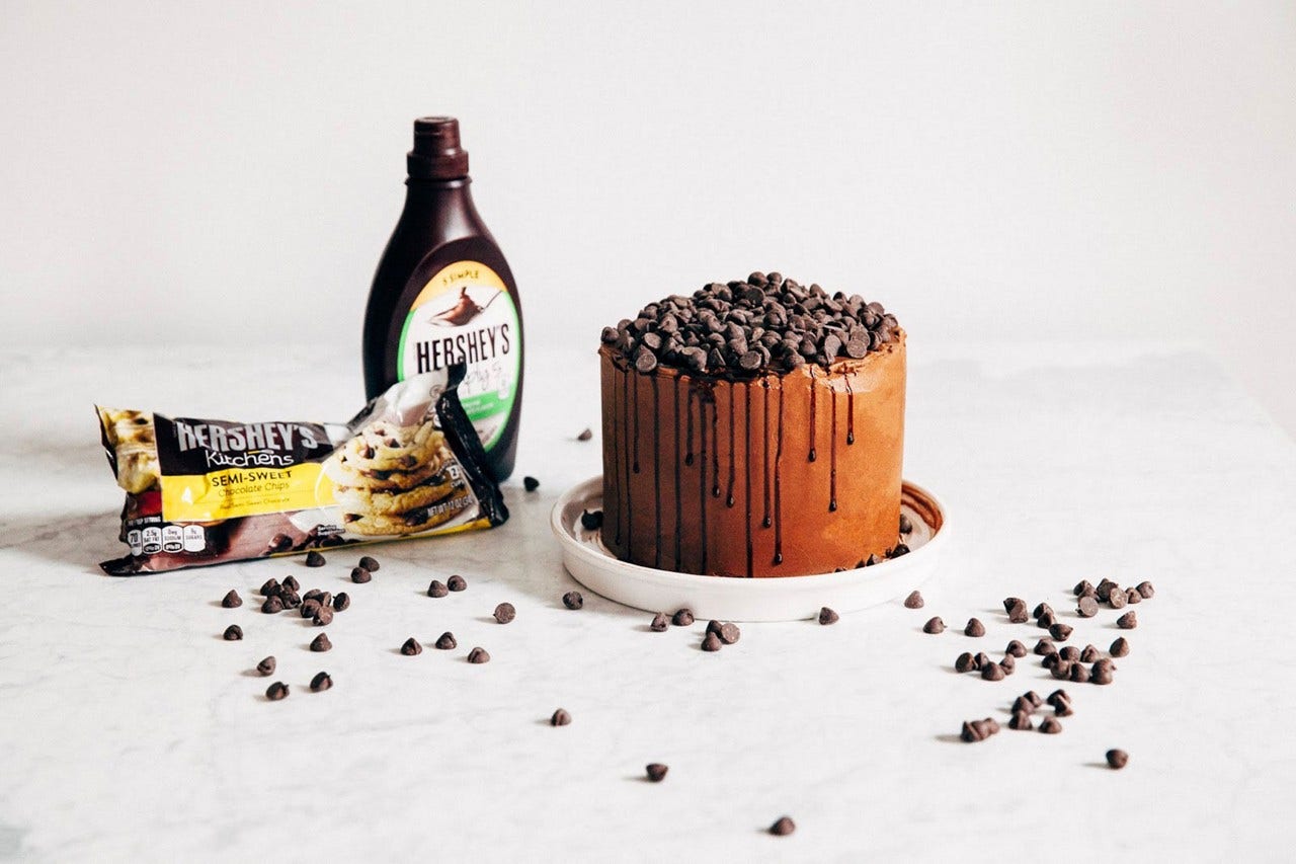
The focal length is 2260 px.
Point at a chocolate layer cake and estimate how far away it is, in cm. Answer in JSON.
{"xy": [754, 430], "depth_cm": 111.0}
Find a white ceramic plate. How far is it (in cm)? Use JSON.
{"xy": [748, 591], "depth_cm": 110.8}
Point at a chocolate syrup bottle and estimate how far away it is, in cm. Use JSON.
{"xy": [448, 296], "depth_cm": 126.5}
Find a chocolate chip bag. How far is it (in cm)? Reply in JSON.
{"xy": [300, 477], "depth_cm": 121.2}
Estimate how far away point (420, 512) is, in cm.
123.5
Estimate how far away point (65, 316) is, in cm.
167.0
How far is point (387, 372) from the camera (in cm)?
126.3
